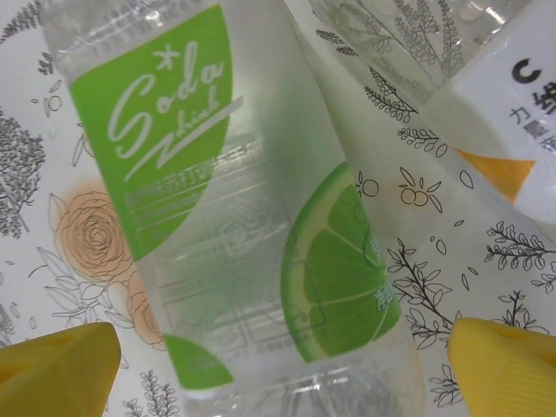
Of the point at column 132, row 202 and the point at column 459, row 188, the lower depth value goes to the point at column 132, row 202.
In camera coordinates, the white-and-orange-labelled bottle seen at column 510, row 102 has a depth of 60mm.
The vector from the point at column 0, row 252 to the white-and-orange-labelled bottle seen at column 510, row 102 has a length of 193mm.
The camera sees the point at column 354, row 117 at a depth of 116mm.
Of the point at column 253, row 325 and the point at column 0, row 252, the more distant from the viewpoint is the point at column 0, row 252.
